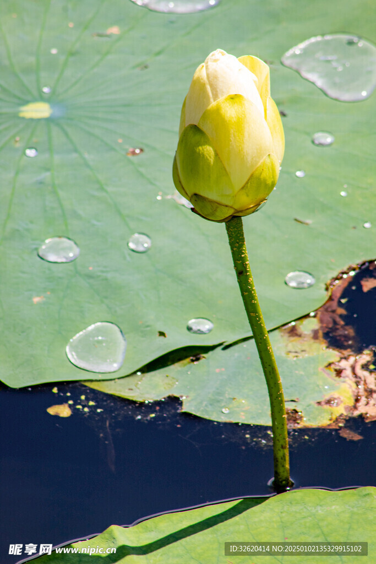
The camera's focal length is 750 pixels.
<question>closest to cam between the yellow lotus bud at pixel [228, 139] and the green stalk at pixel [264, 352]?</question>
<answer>the yellow lotus bud</answer>
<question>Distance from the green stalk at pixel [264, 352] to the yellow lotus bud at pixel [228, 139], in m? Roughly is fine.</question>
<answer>about 0.15 metres</answer>
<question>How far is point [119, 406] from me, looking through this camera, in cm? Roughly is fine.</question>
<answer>about 63 centimetres</answer>
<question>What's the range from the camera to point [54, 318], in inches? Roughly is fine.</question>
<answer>about 27 inches</answer>
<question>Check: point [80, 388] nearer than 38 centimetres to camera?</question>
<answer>no</answer>
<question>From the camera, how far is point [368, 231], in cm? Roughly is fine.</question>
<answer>about 73 centimetres</answer>
